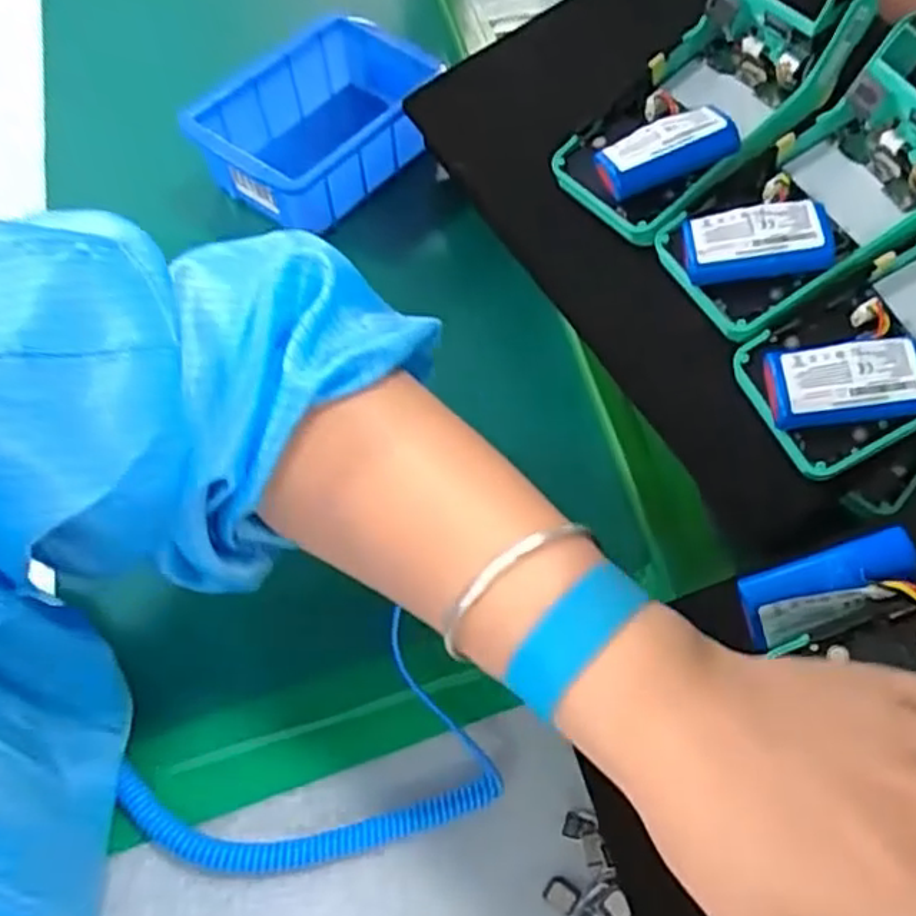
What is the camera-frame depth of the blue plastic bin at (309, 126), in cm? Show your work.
Edge pixels: (223, 191), (428, 53)
Real size parallel to the image plane ≈ 15.7 cm
Apparent size = √((428 - 223)² + (191 - 53)²) = 247 px
Focal length ≈ 820 px
Depth = focal length × real size / apparent size = 820 × 15.7 / 247 = 52.1 cm
